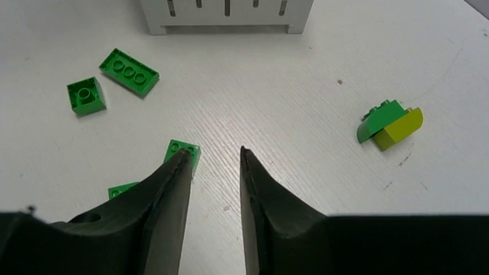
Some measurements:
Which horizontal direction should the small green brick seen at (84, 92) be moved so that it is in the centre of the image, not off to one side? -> right
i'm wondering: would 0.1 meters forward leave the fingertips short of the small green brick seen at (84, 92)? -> yes
